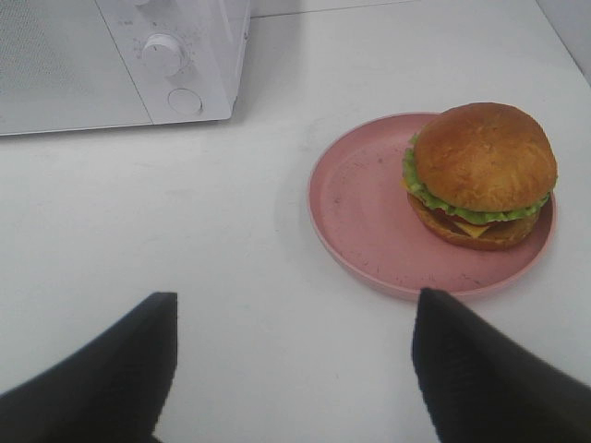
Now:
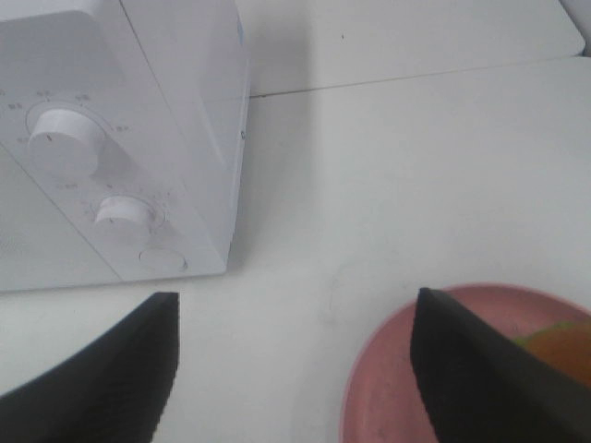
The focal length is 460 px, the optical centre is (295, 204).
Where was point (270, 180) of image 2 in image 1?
[265, 69]
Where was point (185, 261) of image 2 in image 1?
[201, 104]
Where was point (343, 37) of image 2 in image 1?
out of view
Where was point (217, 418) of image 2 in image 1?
[223, 201]
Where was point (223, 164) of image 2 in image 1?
[231, 42]
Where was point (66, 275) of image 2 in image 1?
[111, 116]
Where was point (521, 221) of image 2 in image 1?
[450, 90]
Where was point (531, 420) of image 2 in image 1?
on the gripper
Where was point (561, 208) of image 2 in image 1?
[480, 82]
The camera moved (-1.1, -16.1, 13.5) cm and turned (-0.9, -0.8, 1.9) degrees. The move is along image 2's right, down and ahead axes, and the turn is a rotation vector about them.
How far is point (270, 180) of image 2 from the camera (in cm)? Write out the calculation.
In image 1: (265, 69)
Lens distortion: small
Without the rotation = (265, 69) rotated by (0.9, 0.8, -1.9) degrees = (267, 62)
Disparity in y = 62 − 180 = -118 px
Pixels from centre = 62 − 204 = -142 px
Depth = (focal length × move down − pixels from centre × move ahead) / disparity = (460 × (-16.1) − (-142) × 13.5) / (-118) = (-7406 − (-1917)) / (-118) = -5489 / (-118) = 46.5 cm
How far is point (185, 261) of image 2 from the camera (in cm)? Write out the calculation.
In image 1: (201, 104)
Lens distortion: small
Without the rotation = (201, 104) rotated by (0.9, 0.8, -1.9) degrees = (204, 100)
Disparity in y = 100 − 261 = -161 px
Pixels from centre = 100 − 204 = -104 px
Depth = (focal length × move down − pixels from centre × move ahead) / disparity = (460 × (-16.1) − (-104) × 13.5) / (-161) = (-7406 − (-1404)) / (-161) = -6002 / (-161) = 37.3 cm
